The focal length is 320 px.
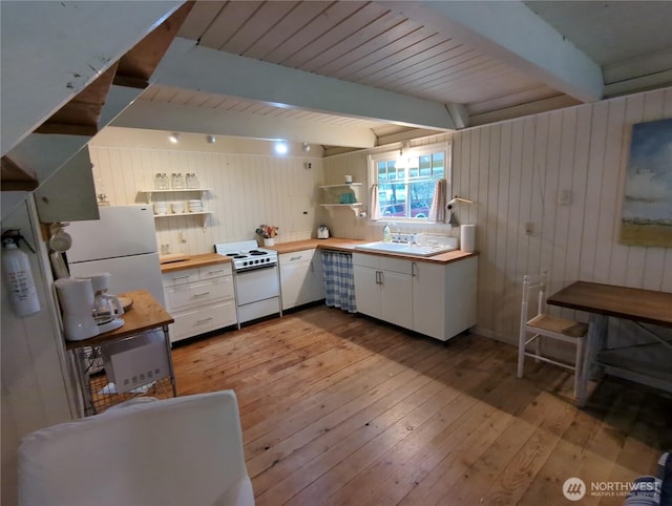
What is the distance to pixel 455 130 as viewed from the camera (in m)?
3.24

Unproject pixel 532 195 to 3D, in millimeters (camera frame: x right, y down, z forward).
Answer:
(1725, -501, 2834)

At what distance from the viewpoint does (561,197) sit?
267 centimetres

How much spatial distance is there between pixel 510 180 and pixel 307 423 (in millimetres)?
2665

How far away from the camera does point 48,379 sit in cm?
146

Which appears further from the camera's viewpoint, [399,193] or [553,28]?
[399,193]

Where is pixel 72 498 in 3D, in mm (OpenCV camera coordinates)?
(-750, 699, 922)

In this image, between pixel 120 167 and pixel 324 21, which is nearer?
pixel 324 21

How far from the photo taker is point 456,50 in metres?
1.92

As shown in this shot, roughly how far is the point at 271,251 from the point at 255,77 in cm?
228

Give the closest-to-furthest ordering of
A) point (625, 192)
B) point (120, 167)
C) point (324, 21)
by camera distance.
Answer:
point (324, 21) → point (625, 192) → point (120, 167)

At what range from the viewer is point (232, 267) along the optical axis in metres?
3.64

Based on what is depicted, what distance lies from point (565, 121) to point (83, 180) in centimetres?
337

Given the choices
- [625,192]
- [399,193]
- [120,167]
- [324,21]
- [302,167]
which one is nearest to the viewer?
[324,21]

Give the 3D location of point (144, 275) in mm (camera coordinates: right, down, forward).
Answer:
(-1780, 210, 3004)

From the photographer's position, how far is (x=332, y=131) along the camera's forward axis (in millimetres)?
3742

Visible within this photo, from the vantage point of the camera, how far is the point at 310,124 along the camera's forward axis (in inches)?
140

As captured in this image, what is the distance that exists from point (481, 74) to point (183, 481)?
2841 millimetres

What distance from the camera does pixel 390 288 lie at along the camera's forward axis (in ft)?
11.4

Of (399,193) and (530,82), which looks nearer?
(530,82)

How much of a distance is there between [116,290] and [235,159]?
2.11 m

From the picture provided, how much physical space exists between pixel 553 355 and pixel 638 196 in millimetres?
1446

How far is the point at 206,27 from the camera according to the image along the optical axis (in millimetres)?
1602
